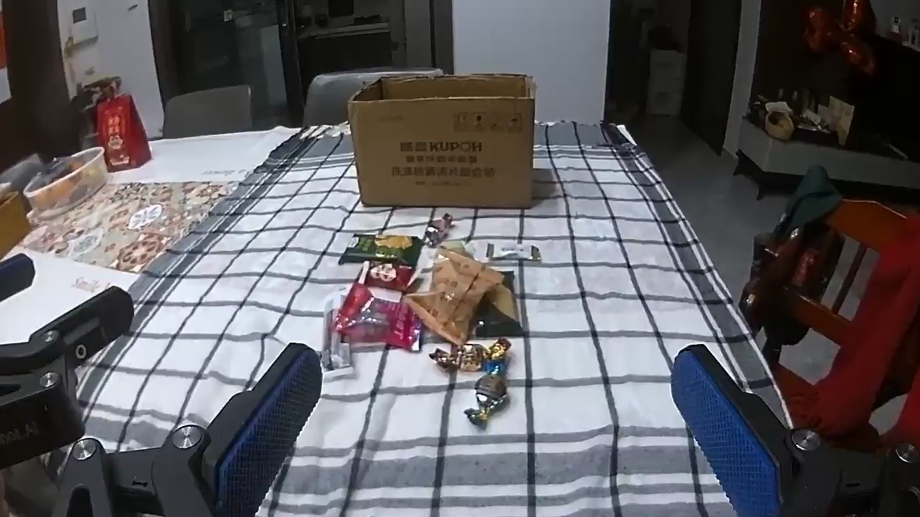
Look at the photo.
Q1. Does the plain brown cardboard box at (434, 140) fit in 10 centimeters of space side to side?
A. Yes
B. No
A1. B

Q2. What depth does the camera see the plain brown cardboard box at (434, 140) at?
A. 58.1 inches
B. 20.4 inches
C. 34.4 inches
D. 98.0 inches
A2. B

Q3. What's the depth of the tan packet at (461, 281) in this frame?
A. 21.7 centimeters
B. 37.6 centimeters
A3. B

